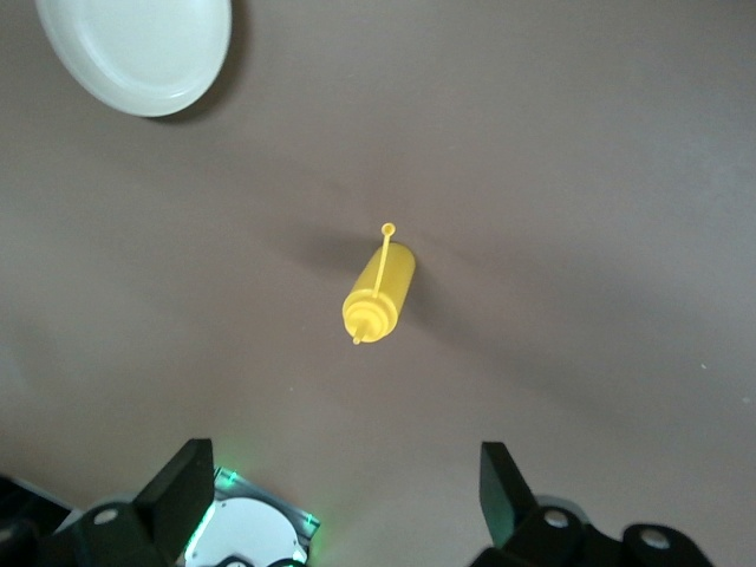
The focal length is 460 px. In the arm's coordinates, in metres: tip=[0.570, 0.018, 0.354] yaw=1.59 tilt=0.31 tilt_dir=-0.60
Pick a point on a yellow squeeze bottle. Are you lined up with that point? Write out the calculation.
Yellow squeeze bottle: pixel (371, 310)
Going straight down, the gripper lands at: (427, 222)
Error right in the image ~ -0.033 m
Error up in the image ~ -0.039 m
Image right, in the arm's axes = (cos(yaw), sin(yaw)) = (cos(1.59), sin(1.59)) = (-0.019, 1.000)
Image up, in the arm's axes = (-sin(yaw), cos(yaw)) = (-1.000, -0.019)
Move = error right * image right + error up * image up = -0.033 * (-0.019, 1.000) + (-0.039) * (-1.000, -0.019) = (0.040, -0.032) m
Goal = tip + move = (0.570, 0.018) + (0.040, -0.032) = (0.610, -0.014) m
Length of the move = sqrt(0.040**2 + (-0.032)**2) = 0.051 m
Lined up (within 0.02 m)? 0.051 >= 0.02, so no
